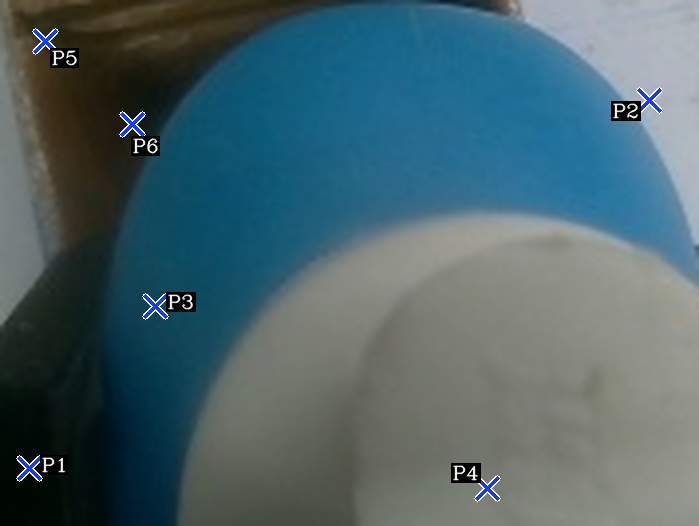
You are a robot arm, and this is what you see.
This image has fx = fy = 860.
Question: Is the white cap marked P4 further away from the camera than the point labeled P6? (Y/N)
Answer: N.

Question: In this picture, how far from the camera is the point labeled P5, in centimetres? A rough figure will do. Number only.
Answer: 19

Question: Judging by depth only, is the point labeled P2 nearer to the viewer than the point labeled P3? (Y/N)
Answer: N.

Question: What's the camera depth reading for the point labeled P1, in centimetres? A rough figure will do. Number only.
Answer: 7

